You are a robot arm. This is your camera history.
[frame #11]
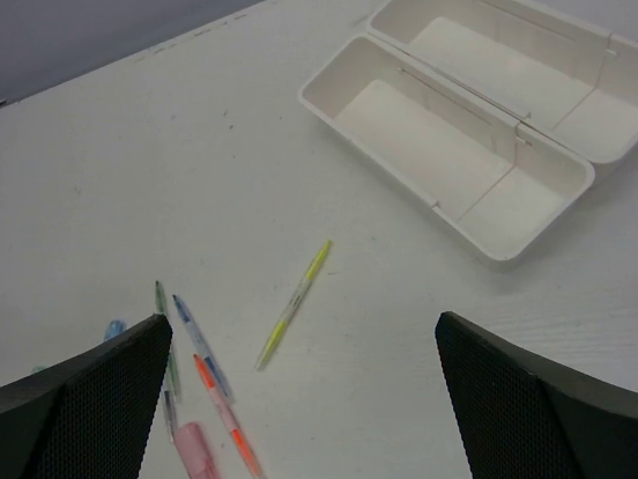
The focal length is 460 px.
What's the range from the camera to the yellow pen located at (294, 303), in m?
0.443 m
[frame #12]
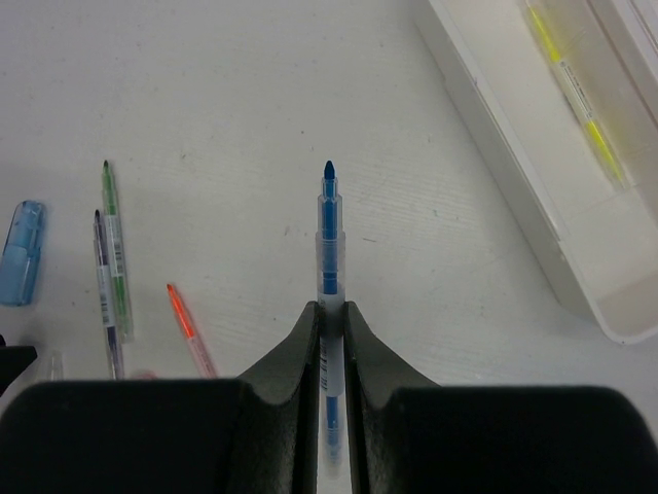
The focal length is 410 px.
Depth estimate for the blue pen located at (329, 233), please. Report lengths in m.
0.131 m
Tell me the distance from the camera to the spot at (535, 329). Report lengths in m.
0.293 m
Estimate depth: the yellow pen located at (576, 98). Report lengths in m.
0.283 m
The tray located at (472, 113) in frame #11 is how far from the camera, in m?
0.404 m
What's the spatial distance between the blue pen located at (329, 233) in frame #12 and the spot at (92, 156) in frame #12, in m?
0.282 m
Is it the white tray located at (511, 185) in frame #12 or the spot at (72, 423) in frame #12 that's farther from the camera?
the white tray located at (511, 185) in frame #12
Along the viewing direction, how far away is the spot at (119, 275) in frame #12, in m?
0.316 m
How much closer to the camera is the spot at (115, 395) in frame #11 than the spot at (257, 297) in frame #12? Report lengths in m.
0.206 m
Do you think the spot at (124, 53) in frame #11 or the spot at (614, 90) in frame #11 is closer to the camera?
the spot at (614, 90) in frame #11
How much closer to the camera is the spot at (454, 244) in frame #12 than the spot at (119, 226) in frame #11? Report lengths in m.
0.295 m
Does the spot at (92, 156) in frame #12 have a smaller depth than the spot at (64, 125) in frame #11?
yes
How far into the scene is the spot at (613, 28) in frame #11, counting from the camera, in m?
0.430 m
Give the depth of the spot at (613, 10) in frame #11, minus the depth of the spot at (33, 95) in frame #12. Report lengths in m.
0.112 m
